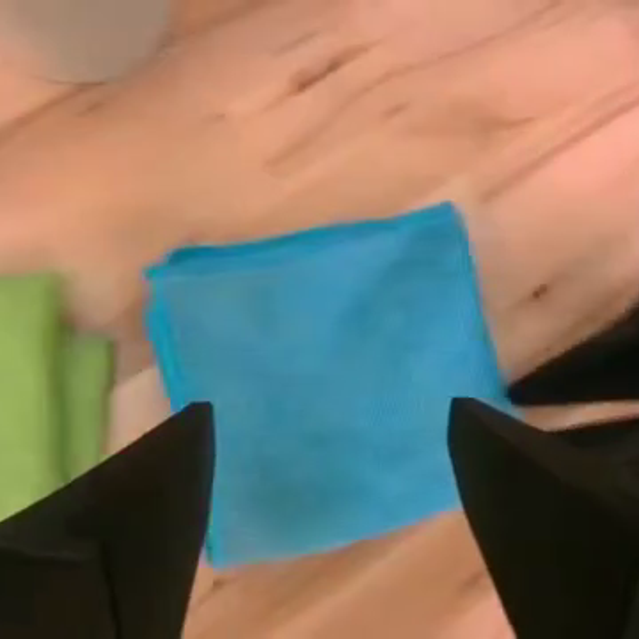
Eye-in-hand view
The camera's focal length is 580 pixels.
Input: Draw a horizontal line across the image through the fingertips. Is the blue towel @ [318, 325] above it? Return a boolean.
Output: True
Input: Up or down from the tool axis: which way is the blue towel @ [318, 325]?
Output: Down
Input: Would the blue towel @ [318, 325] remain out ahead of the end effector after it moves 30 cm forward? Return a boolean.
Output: False
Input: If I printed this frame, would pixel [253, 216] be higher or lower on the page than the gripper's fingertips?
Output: Higher
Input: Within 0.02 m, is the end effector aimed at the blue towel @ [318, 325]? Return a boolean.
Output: False
